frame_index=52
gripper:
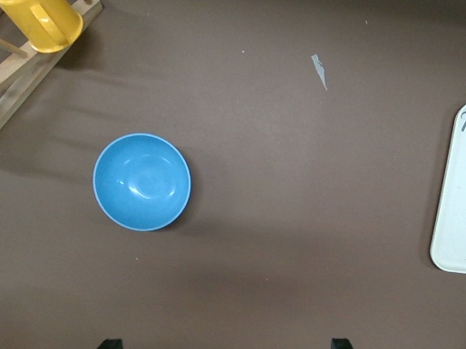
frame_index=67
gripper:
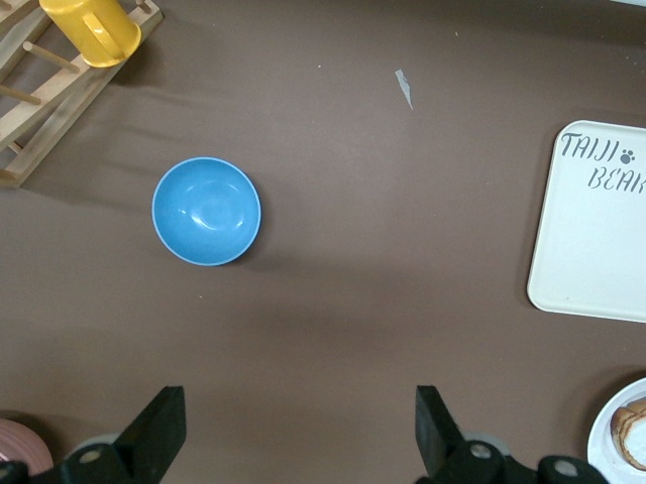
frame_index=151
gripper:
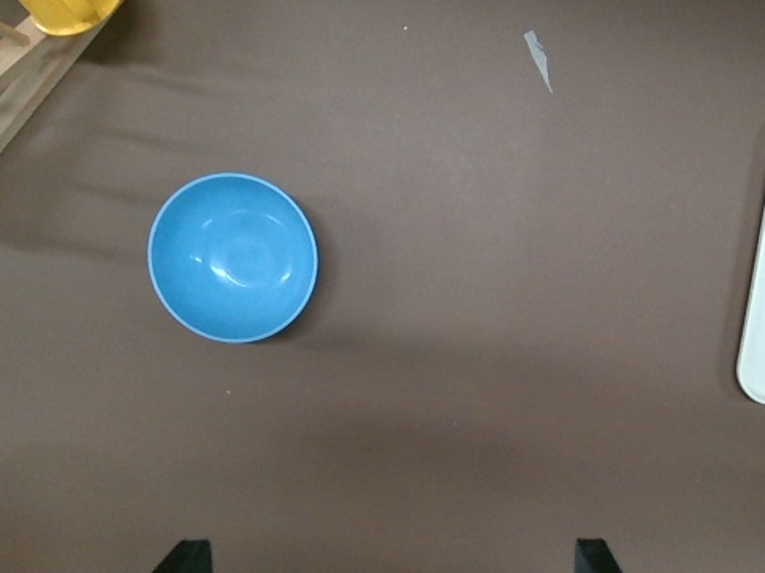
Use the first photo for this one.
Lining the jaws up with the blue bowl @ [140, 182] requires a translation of 6.1 in left and 3.0 in up.
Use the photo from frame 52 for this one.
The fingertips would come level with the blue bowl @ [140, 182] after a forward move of 14.5 in.
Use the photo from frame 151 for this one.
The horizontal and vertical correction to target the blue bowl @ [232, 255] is 6.5 in left and 3.4 in up.
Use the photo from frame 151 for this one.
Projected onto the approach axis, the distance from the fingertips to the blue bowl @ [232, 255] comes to 14.7 in.
